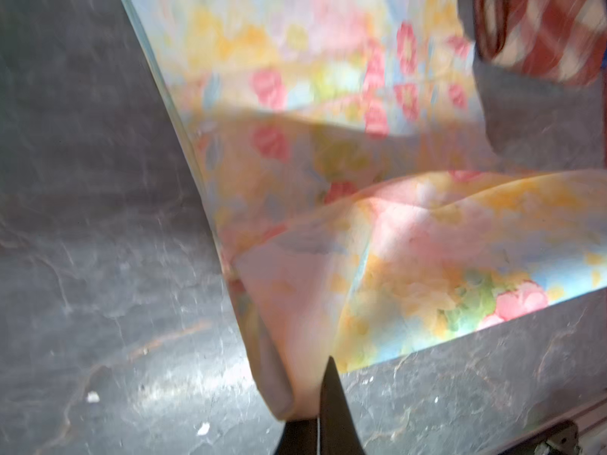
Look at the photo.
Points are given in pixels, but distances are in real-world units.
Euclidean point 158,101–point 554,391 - 638 mm.
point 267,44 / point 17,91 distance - 172 mm.
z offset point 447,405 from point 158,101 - 101 mm.
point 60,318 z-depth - 180 mm.
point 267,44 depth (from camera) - 220 mm.
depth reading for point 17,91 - 174 mm.
